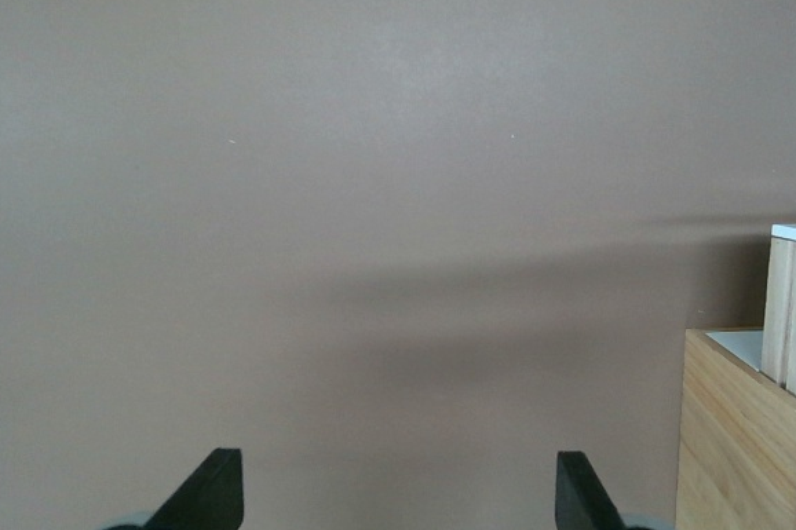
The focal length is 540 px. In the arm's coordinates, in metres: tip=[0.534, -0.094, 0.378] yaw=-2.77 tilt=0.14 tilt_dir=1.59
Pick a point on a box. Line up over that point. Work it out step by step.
Box: at (776, 474)
Spot straight below the gripper: (443, 238)
Error right in the image ≈ 0.259 m
Error up in the image ≈ -0.156 m
Image right, in the arm's axes = (cos(yaw), sin(yaw)) = (cos(-2.77), sin(-2.77)) = (-0.932, -0.363)
Image up, in the arm's axes = (-sin(yaw), cos(yaw)) = (0.363, -0.932)
Move = error right * image right + error up * image up = 0.259 * (-0.932, -0.363) + (-0.156) * (0.363, -0.932) = (-0.298, 0.051) m
New position = tip + move = (0.534, -0.094) + (-0.298, 0.051) = (0.236, -0.043) m
Distance to move = sqrt((-0.298)^2 + 0.051^2) = 0.302 m
Lined up to begin with (within 0.02 m)? 0.302 >= 0.02, so no
